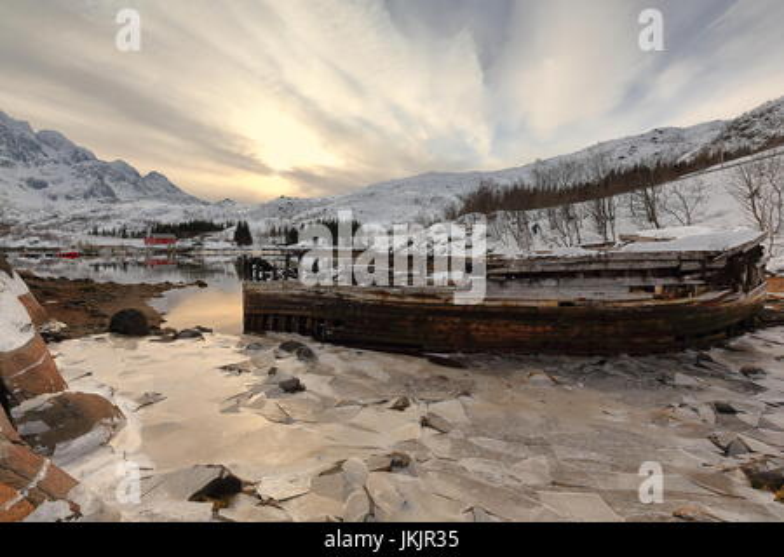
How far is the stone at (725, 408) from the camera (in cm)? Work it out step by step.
Opposite edges: (712, 406), (738, 411)
Physical size ≈ 33.6 cm
Apparent size = √((738 - 712)² + (411 - 406)²) = 26 px
Focal length ≈ 360 px
Distance from the camera = focal length · physical size / apparent size = 360 · 33.6 / 26 = 465.2 cm
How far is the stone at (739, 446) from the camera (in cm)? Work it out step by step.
Opposite edges: (724, 449), (750, 449)
Physical size ≈ 26.7 cm
Apparent size = 750 - 724 = 26 px
Distance from the camera = focal length · physical size / apparent size = 360 · 26.7 / 26 = 369.7 cm
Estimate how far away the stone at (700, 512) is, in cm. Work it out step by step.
Opposite edges: (672, 516), (721, 518)
Physical size ≈ 37.1 cm
Apparent size = √((721 - 672)² + (518 - 516)²) = 49 px
Distance from the camera = focal length · physical size / apparent size = 360 · 37.1 / 49 = 272.6 cm
